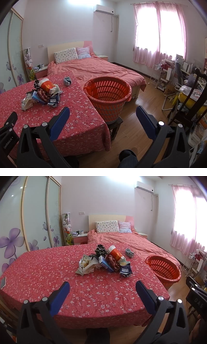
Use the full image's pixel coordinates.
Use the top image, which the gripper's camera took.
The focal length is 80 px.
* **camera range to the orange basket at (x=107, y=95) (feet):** 2
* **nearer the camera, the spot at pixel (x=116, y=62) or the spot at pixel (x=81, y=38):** spot at pixel (x=81, y=38)
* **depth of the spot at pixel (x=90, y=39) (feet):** 8
